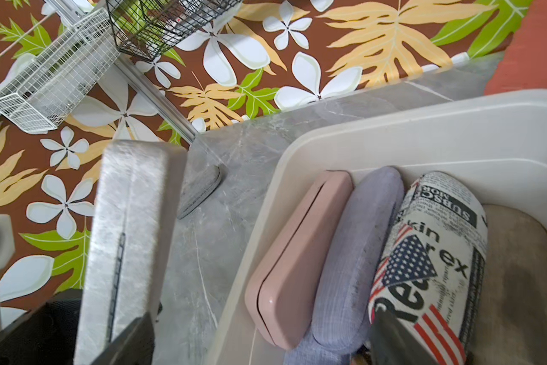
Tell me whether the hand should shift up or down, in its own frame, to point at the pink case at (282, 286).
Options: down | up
down
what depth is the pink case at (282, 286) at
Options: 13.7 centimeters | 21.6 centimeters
21.6 centimeters
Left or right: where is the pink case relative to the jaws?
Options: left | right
right
